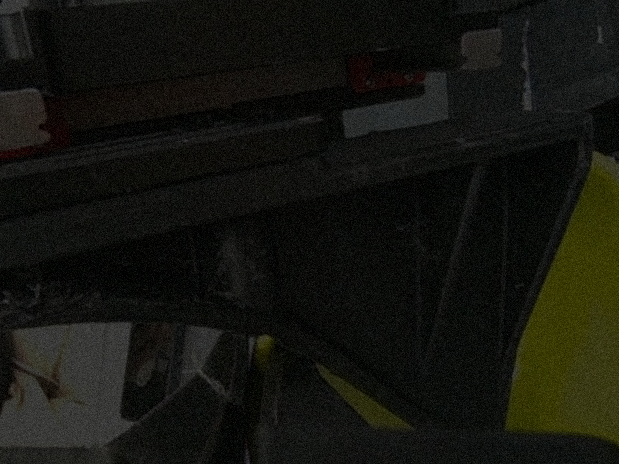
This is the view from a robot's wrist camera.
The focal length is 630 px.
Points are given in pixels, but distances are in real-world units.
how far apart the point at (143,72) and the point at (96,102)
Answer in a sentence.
The actual distance between the point at (143,72) and the point at (96,102) is close to 0.008 m.

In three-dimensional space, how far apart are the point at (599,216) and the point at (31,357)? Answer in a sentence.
The 3D distance between the point at (599,216) and the point at (31,357) comes to 0.858 m.

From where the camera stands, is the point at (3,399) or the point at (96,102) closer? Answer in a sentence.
Weighing the point at (3,399) against the point at (96,102) for camera distance, the nearer is the point at (96,102).

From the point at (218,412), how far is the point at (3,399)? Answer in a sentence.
The distance separating the point at (218,412) and the point at (3,399) is roughly 0.863 m.

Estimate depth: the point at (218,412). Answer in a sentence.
The camera's distance to the point at (218,412) comes out to 0.088 m.

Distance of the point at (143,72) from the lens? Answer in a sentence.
The point at (143,72) sits 0.085 m from the camera.

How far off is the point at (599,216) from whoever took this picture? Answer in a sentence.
The distance between the lens and the point at (599,216) is 0.162 m.

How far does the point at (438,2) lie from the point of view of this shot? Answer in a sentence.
The point at (438,2) has a depth from the camera of 0.106 m.

